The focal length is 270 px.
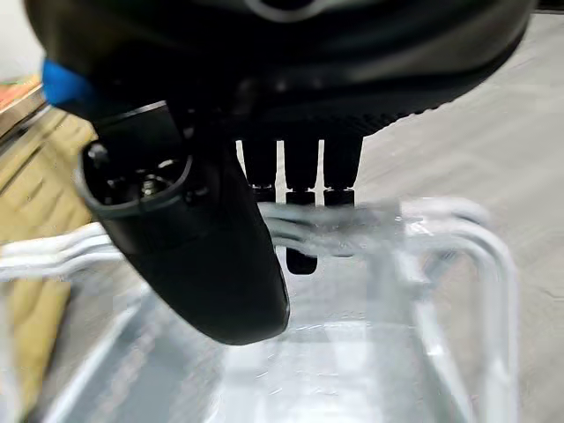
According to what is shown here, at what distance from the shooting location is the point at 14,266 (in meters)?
0.165

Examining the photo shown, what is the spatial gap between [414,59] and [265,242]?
0.166 feet

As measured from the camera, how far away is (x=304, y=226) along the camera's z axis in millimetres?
107

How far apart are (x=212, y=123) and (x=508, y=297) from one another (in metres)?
0.165

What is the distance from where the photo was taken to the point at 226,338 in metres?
0.079

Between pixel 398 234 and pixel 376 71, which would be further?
pixel 398 234

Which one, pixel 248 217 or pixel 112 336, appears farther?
pixel 112 336

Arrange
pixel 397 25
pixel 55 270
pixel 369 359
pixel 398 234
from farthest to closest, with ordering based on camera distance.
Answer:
pixel 369 359, pixel 55 270, pixel 398 234, pixel 397 25

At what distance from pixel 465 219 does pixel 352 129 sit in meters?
0.094

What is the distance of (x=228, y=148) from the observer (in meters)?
0.061

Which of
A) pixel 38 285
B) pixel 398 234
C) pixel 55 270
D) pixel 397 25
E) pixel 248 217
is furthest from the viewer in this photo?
pixel 38 285

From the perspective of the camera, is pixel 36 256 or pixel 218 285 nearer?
pixel 218 285

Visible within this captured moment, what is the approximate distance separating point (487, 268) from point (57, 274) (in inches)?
9.57

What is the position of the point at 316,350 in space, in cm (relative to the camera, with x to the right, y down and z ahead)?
(4.4, 16.1, 33.1)

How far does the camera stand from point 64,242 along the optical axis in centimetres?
15.8

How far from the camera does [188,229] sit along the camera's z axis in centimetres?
5.6

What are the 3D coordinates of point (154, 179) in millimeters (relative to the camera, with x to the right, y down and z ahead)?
(-26, -8, 55)

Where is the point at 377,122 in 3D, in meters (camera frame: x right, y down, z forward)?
(0.024, -0.025, 0.067)

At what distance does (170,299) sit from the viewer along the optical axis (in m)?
0.067

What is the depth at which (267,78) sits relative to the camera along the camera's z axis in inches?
1.95

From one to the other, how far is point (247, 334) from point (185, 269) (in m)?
0.031

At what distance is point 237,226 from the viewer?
62mm

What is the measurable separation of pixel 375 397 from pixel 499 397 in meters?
0.169
